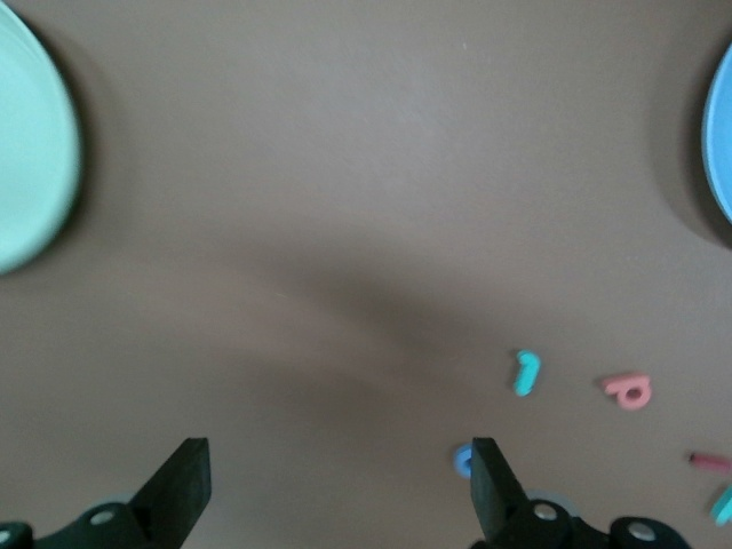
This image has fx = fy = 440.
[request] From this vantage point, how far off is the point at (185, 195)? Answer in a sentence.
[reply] The distance between the lens and the point at (185, 195) is 31.9 cm.
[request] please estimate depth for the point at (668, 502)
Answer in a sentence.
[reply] The distance from the camera to the point at (668, 502) comes out to 35.9 cm.
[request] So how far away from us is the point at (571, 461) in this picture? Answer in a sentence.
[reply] The estimated depth of the point at (571, 461) from the camera is 35.4 cm.
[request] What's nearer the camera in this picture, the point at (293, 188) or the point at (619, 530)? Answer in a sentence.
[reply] In the comparison between the point at (293, 188) and the point at (619, 530), the closer to the camera is the point at (619, 530).
